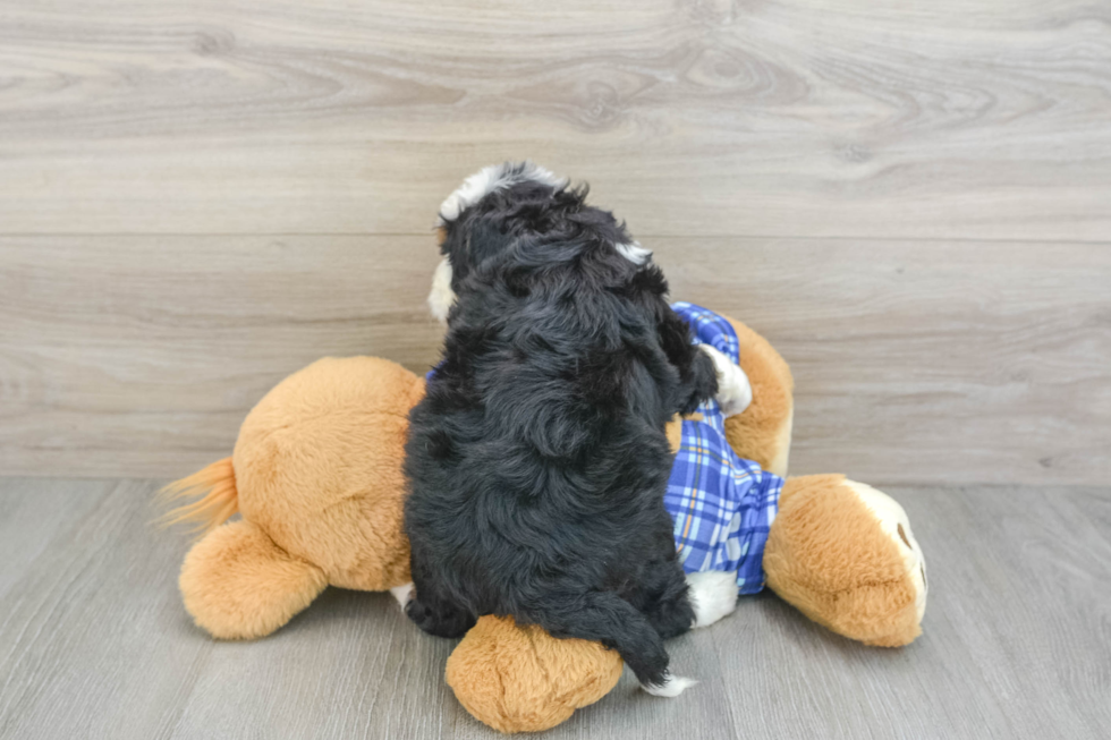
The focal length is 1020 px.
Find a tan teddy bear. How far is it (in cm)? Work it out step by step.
Pixel: (361, 543)
Endpoints: (174, 515), (922, 560)
Size in pixels = sqrt((922 - 174)**2 + (560 - 515)**2) = 749 px
Real size ~ 48.4 cm
Distance from the camera = focal length * real size / size in pixels = 1020 * 48.4 / 749 = 65.9 cm
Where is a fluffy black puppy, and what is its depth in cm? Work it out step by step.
Pixel: (554, 427)
Endpoints: (527, 164), (573, 636)
Size in pixels = sqrt((573 - 527)**2 + (636 - 164)**2) = 474 px
Real size ~ 26.0 cm
Distance from the camera = focal length * real size / size in pixels = 1020 * 26.0 / 474 = 55.9 cm
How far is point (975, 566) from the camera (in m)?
0.75
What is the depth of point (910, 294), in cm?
78.3
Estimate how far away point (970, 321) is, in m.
0.79
